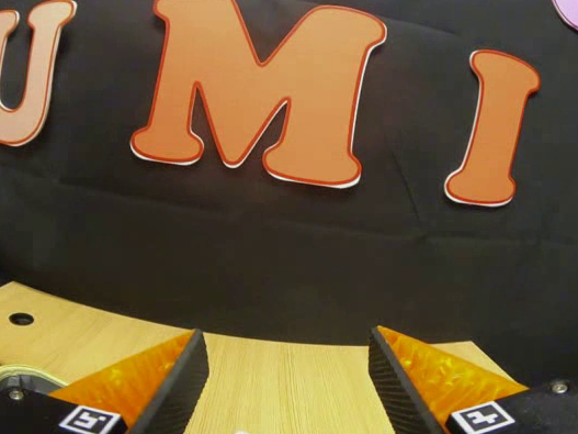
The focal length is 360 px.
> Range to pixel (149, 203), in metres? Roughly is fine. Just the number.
0.54
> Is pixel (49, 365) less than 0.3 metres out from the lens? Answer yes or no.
No.
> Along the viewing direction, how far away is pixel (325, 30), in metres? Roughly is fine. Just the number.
0.45
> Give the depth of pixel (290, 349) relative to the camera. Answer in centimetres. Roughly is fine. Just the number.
66
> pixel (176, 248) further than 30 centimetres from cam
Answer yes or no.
Yes.
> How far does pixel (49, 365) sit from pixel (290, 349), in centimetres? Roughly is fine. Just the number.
45
